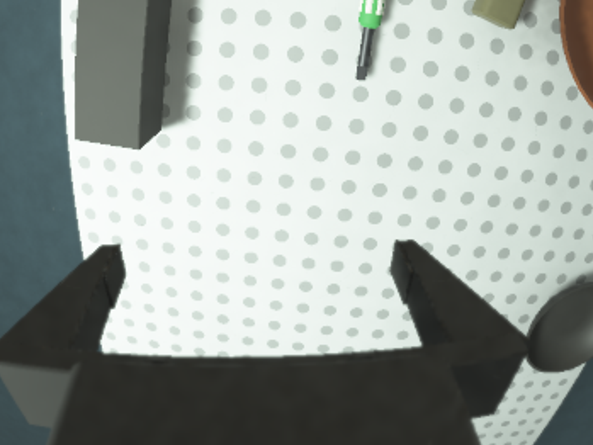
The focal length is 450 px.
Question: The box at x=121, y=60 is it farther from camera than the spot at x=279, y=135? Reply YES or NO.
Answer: NO

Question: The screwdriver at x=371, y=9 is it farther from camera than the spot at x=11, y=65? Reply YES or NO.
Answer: NO

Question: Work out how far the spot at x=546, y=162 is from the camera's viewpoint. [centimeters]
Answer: It's roughly 32.7 cm from the lens.

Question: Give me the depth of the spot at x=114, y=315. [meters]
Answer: The camera is 0.425 m from the spot at x=114, y=315.

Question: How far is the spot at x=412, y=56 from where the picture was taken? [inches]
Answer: 11.7 in.

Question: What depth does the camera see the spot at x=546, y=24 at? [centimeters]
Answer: I'd say 27.6 cm.

